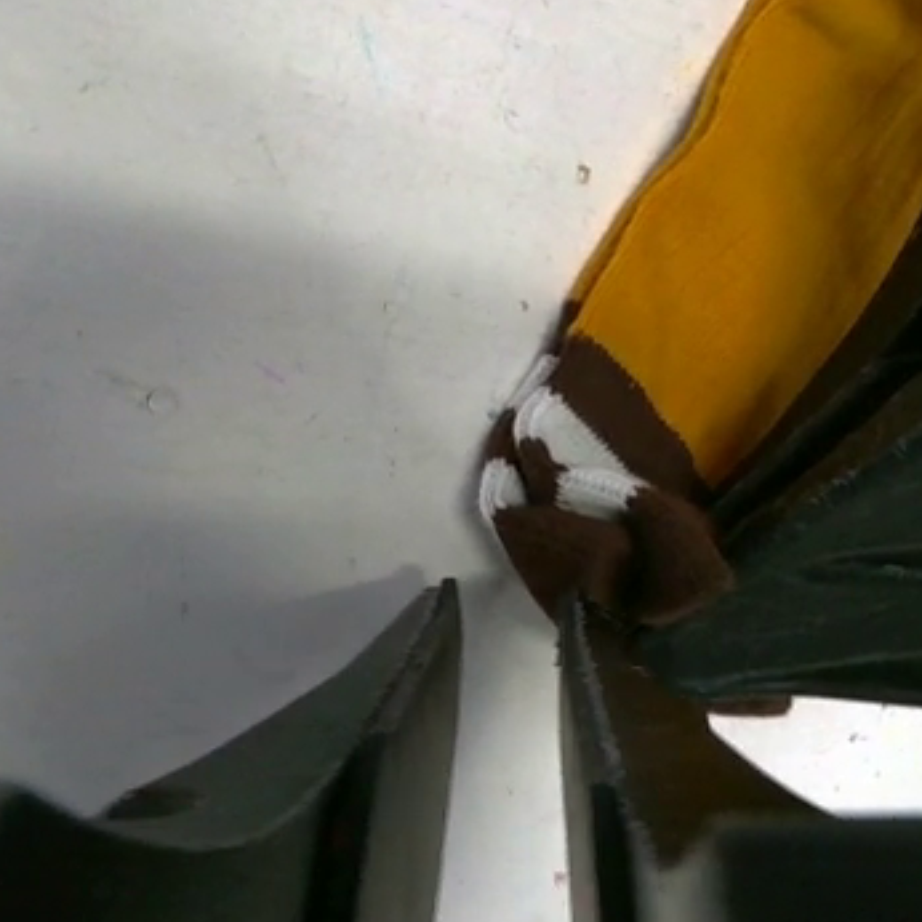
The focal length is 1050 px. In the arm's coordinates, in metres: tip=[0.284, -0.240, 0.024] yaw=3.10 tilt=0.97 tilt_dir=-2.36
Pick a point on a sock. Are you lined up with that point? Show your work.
Sock: pixel (750, 251)
Where the gripper would land if lowered straight down: (440, 590)
Gap right in the image ≈ 0.063 m
Gap up in the image ≈ 0.051 m
Image right, in the arm's axes = (cos(yaw), sin(yaw)) = (cos(3.10), sin(3.10)) = (-0.999, 0.042)
Image up, in the arm's axes = (-sin(yaw), cos(yaw)) = (-0.042, -0.999)
Move = gap right × image right + gap up × image up = 0.063 × (-0.999, 0.042) + 0.051 × (-0.042, -0.999) = (-0.065, -0.048) m
New position = tip + move = (0.284, -0.240) + (-0.065, -0.048) = (0.219, -0.288) m
Distance to move = √((-0.065)² + (-0.048)²) = 0.081 m
Lined up (within 0.02 m)? 0.081 ≥ 0.02, so no
